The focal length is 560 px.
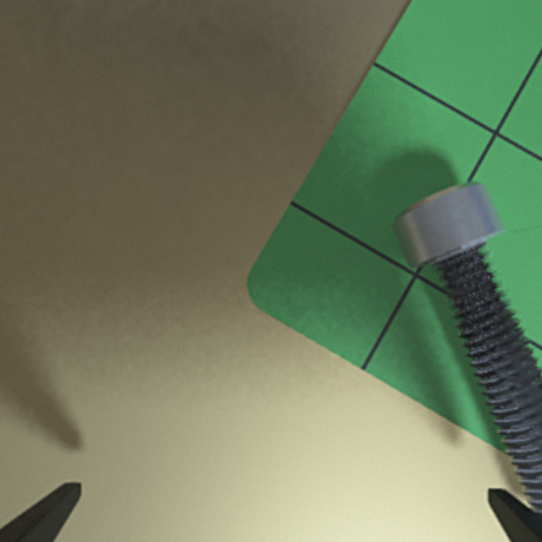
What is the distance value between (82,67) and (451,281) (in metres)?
0.118

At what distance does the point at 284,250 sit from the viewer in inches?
6.03

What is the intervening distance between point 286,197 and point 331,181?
13mm

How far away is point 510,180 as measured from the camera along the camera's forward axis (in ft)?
0.515

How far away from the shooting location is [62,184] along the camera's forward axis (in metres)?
0.158

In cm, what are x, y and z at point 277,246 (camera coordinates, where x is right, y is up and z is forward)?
(0.2, 0.7, 15.3)

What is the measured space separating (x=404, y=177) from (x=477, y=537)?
99 millimetres

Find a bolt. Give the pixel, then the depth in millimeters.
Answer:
[502,354], 130 millimeters

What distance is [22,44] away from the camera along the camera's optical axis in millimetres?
164

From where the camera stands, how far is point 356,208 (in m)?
0.155

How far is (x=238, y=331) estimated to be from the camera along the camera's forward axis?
0.152 m

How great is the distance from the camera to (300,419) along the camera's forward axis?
0.148 meters

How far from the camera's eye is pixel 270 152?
0.160m

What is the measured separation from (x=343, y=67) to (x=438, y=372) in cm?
9.1

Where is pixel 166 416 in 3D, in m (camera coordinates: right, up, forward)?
(-0.028, -0.039, 0.148)
